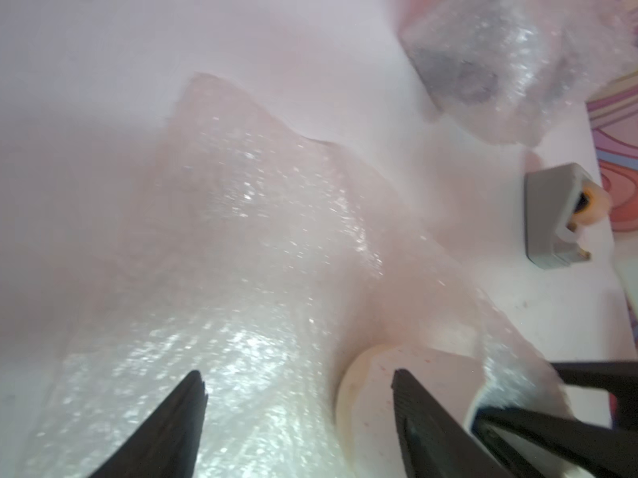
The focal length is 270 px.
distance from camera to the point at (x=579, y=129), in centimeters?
It's 50.7 centimeters away.
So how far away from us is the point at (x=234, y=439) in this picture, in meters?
Roughly 0.154 meters from the viewpoint.
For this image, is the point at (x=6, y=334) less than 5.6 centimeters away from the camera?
no
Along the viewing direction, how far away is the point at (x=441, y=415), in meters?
0.076 meters or so.
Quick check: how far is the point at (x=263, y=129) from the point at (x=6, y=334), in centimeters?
Straight line: 17.2 centimeters.
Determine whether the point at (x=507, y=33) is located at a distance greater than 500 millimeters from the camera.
no
